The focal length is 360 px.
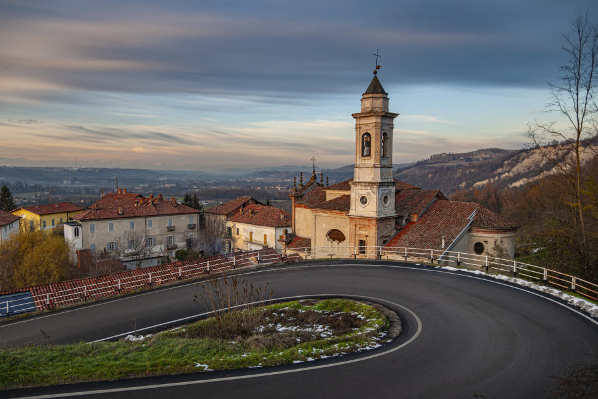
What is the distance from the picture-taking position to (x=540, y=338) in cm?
1029

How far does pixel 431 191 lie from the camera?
29.7m

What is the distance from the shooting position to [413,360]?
911 cm

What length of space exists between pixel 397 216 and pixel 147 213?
3929cm

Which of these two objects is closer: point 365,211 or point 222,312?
point 222,312

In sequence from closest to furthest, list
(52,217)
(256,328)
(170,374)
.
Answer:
(170,374) → (256,328) → (52,217)

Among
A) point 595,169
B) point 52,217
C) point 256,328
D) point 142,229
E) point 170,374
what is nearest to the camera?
point 170,374

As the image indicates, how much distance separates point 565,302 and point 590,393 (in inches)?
370

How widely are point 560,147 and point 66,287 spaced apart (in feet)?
90.3

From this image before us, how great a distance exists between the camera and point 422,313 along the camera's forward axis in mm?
12820

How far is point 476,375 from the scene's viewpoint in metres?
8.28

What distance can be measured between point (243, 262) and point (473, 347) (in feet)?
49.8

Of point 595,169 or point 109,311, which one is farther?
point 595,169

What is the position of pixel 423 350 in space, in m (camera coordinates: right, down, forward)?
(3.41, 4.10, 9.77)

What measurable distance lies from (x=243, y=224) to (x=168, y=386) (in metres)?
48.0

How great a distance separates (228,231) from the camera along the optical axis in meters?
57.8

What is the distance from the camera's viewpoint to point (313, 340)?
1089cm

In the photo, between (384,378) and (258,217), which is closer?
(384,378)

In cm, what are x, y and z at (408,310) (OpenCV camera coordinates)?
(407, 411, 1327)

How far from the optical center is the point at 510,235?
83.3 ft

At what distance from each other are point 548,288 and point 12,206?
81096 mm

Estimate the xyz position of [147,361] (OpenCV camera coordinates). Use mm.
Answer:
(-3666, 3922, 8664)

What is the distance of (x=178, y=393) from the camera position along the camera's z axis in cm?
733
